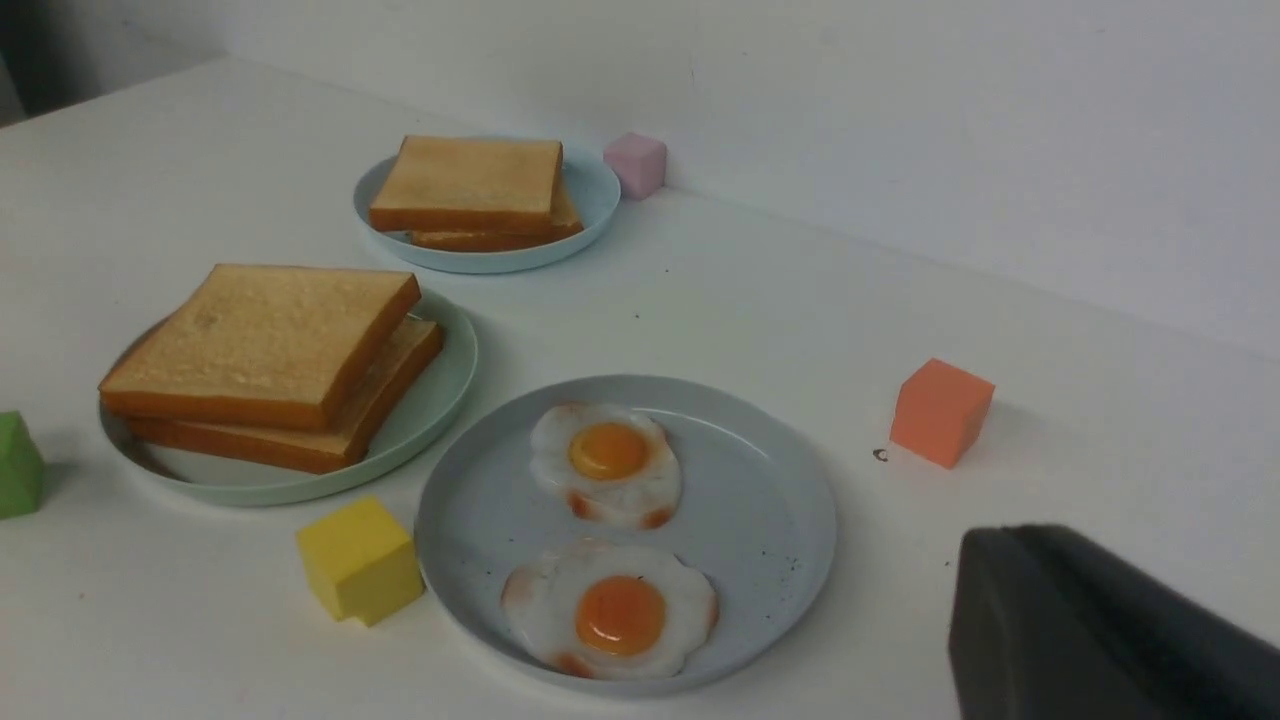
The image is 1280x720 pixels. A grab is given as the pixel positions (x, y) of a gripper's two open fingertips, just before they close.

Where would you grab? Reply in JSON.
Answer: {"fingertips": [[887, 404], [988, 455]]}

